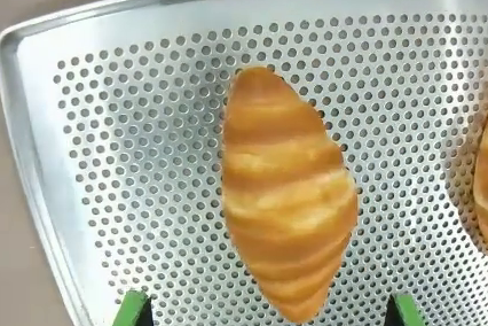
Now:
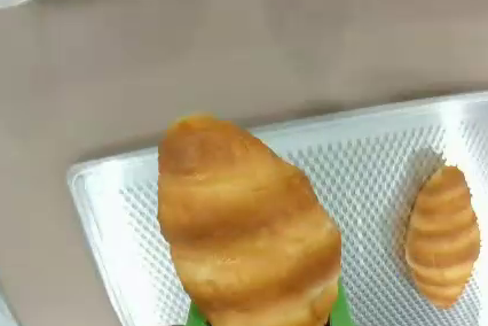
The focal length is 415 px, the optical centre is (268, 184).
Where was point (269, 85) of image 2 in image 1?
out of view
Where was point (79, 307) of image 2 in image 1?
[5, 256]
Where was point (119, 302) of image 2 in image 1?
[57, 249]
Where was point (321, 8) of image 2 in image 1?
out of view
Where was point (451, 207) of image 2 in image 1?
out of view
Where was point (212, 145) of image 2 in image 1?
moved
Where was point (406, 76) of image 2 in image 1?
out of view
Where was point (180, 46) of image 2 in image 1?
out of view
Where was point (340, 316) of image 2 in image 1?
on the gripper
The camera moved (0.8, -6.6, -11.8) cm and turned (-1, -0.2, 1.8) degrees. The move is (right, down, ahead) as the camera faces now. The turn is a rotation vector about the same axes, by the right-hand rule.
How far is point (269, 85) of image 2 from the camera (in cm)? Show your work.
In image 1: out of view, so can't triangulate
Estimated depth ≈ 30.3 cm
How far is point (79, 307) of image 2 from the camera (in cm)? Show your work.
In image 1: (5, 256)
Lens distortion: too large to triangulate
Estimated depth ≈ 34.7 cm
